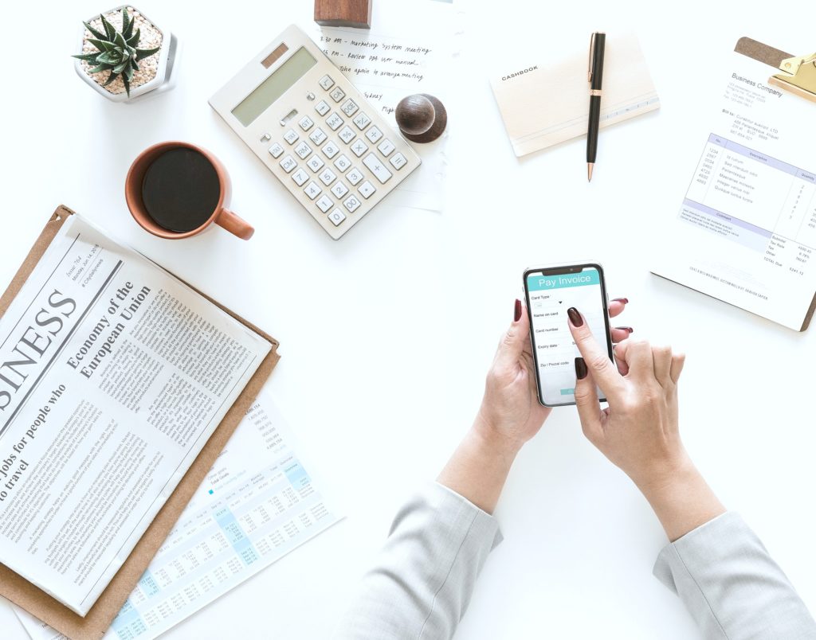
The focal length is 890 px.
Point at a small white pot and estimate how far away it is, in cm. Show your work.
Location: (161, 64)
Opposite edges: (74, 68), (174, 61)
Apparent size = √((174 − 74)² + (68 − 61)²) = 100 px
Actual size ≈ 9.5 cm
Distance = focal length × actual size / apparent size = 890 × 9.5 / 100 = 84.5 cm
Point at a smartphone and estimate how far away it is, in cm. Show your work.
Location: (556, 328)
Opposite edges: (553, 406), (571, 264)
Apparent size = √((571 − 553)² + (406 − 264)²) = 143 px
Actual size ≈ 13.3 cm
Distance = focal length × actual size / apparent size = 890 × 13.3 / 143 = 82.8 cm
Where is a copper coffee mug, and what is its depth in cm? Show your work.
Location: (216, 214)
Opposite edges: (128, 173), (253, 229)
Apparent size = √((253 − 128)² + (229 − 173)²) = 137 px
Actual size ≈ 12.7 cm
Distance = focal length × actual size / apparent size = 890 × 12.7 / 137 = 82.5 cm
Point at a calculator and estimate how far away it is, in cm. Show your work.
Location: (314, 132)
Opposite edges: (250, 62), (379, 200)
Apparent size = √((379 − 250)² + (200 − 62)²) = 189 px
Actual size ≈ 18.5 cm
Distance = focal length × actual size / apparent size = 890 × 18.5 / 189 = 87.1 cm
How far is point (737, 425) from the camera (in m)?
0.883
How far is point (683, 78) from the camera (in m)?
0.874
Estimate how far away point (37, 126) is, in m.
0.890
